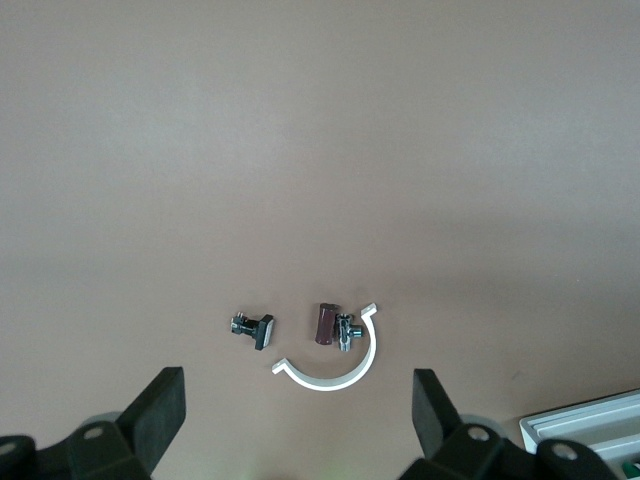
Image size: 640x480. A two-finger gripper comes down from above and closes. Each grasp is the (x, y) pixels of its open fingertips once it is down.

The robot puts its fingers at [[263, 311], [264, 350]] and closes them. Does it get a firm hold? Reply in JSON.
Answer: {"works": true}

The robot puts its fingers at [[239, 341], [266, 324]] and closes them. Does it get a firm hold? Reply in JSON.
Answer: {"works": false, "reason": "finger_hits_object"}

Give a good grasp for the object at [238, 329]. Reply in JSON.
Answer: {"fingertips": [[246, 309], [264, 353]]}

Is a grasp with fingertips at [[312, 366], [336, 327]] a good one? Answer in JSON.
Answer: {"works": false, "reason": "finger_hits_object"}

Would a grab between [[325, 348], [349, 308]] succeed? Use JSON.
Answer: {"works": true}

